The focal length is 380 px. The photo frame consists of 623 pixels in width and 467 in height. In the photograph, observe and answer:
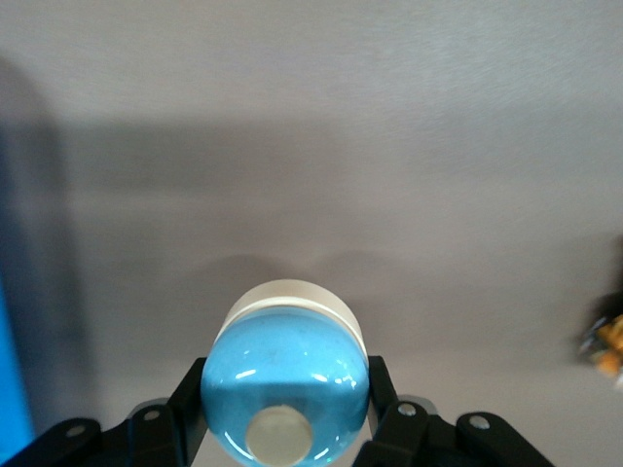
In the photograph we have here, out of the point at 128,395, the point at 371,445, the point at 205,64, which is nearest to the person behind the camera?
the point at 371,445

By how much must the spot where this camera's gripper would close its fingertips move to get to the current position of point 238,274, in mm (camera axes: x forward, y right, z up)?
(26, -27, 40)

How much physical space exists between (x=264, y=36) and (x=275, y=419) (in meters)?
0.15

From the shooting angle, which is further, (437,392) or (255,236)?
(437,392)

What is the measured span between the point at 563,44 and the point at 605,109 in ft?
0.12

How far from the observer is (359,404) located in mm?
123

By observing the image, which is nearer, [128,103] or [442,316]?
[128,103]

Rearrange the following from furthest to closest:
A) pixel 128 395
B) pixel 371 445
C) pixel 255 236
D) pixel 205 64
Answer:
pixel 128 395
pixel 255 236
pixel 205 64
pixel 371 445

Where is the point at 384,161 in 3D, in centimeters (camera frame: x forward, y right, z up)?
(17.5, 3.3, 3.4)

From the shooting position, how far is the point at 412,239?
7.36 inches

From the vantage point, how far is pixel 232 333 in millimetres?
127

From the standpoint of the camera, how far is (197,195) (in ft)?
0.58

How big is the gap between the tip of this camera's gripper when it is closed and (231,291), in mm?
53

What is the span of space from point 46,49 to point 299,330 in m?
0.16

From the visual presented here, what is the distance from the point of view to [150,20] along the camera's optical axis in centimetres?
15.4

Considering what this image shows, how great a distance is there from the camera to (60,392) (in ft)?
0.69

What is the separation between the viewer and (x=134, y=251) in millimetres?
184

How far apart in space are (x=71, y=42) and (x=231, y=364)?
0.15 m

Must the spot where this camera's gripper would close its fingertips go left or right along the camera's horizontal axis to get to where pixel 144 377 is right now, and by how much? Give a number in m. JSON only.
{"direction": "left", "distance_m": 0.083}

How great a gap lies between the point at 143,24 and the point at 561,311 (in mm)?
245

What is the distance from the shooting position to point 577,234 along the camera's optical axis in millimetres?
188

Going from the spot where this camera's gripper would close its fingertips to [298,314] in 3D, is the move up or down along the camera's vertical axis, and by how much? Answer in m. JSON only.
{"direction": "up", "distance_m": 0.032}

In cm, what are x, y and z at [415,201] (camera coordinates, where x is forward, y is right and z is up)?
(18.1, 4.9, 1.6)

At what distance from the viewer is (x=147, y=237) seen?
18.2 centimetres

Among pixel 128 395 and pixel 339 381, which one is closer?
pixel 339 381

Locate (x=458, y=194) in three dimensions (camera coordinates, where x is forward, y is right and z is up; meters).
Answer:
(0.180, 0.069, 0.020)
